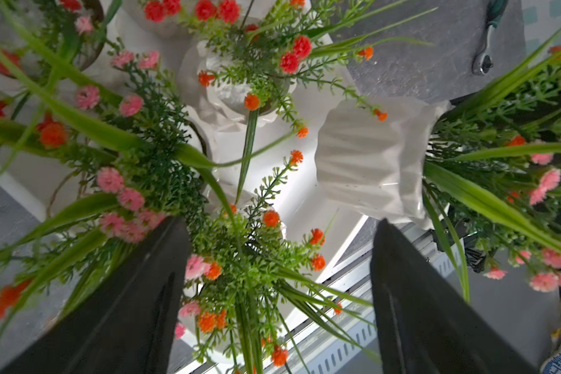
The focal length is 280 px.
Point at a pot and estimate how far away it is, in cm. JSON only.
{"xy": [371, 154], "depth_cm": 19.7}
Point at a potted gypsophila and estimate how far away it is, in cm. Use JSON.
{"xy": [497, 181], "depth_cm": 17.3}
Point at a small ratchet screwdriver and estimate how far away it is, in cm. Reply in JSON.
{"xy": [483, 63], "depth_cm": 55.4}
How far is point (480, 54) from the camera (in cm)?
55.3
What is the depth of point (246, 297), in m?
0.172
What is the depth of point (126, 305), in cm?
6.1
